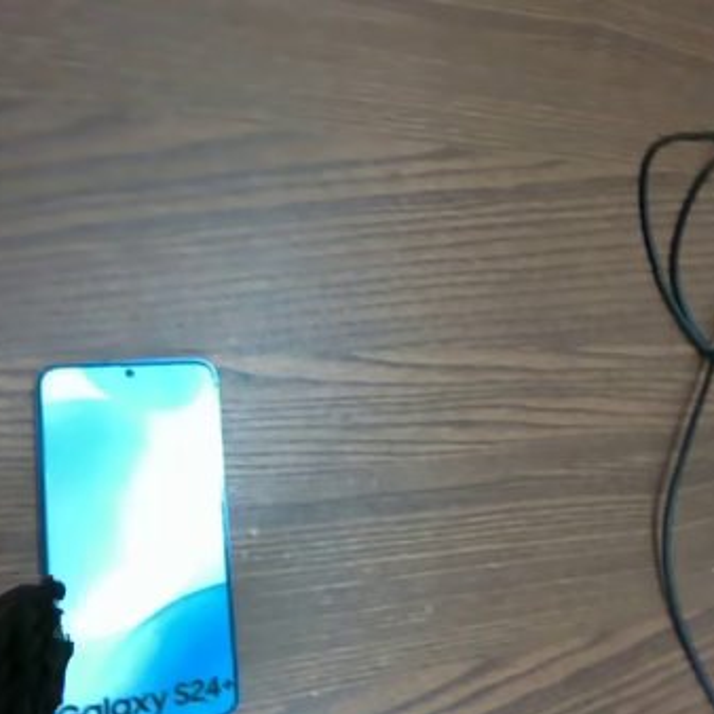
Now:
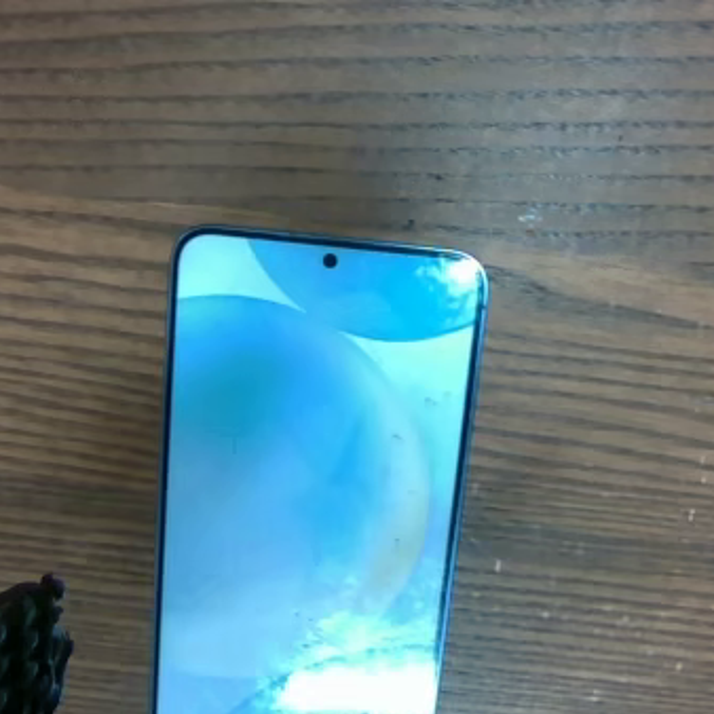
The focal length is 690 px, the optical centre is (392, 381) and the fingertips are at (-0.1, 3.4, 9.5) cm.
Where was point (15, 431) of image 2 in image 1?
out of view
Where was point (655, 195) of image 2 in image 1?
[292, 322]
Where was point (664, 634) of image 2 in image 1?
[355, 552]
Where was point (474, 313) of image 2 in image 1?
[212, 390]
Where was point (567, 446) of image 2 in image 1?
[276, 455]
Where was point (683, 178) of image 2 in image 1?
[304, 313]
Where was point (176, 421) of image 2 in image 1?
[50, 478]
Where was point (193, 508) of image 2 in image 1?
[64, 527]
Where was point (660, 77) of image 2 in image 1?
[281, 268]
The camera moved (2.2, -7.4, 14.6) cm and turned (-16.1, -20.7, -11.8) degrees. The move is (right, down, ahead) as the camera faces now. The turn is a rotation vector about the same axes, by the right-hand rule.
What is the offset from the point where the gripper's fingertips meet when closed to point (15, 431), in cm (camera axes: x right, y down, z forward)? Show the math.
Match in image 1: out of view, so can't triangulate
Depth: about 17.7 cm
Right of the camera = (x - centre x) * depth / focal length = (15 - 392) * 17.7 / 690 = -9.7 cm
Down from the camera = (y - centre y) * depth / focal length = (431 - 381) * 17.7 / 690 = 1.3 cm
Offset = (right, down, depth) - fingertips = (-9.7, 1.3, 17.7) - (-0.1, 3.4, 9.5) = (-9.6, -2.1, 8.2) cm
If I closed now, would that point be between the fingertips? no
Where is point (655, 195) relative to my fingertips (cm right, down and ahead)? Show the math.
Match in image 1: (292, 322)
Lens distortion: small
Without the rotation = (292, 322) rotated by (16.1, 20.7, 11.8) degrees = (584, 118)
Parallax in y = 118 - 195 = -77 px
Pixels from centre = 118 - 381 = -263 px
Depth = (focal length * move down - pixels from centre * move ahead) / parallax = (690 * (-7.4) - (-263) * 14.6) / (-77) = (-5106 - (-3839.8)) / (-77) = -1266.2 / (-77) = 16.4 cm
Right of the camera = (x - centre x) * depth / focal length = (655 - 392) * 16.4 / 690 = 6.3 cm
Down from the camera = (y - centre y) * depth / focal length = (195 - 381) * 16.4 / 690 = -4.4 cm
Offset = (right, down, depth) - fingertips = (6.3, -4.4, 16.4) - (-0.1, 3.4, 9.5) = (6.4, -7.8, 6.9) cm
If I closed now, would that point be between the fingertips? no
